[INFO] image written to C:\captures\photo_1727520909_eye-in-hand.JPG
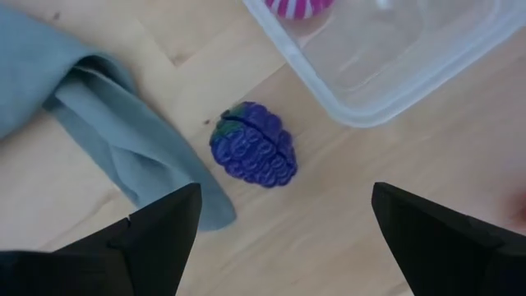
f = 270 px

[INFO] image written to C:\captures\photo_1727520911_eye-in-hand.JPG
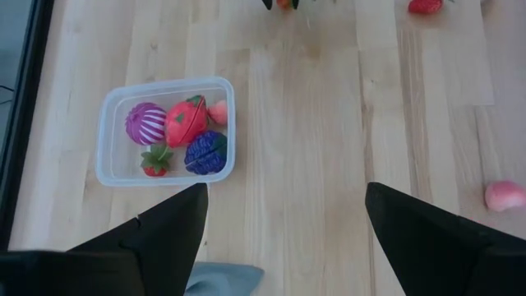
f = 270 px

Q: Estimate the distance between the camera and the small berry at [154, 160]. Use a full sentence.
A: The camera is separated from the small berry at [154, 160] by 32.4 cm.
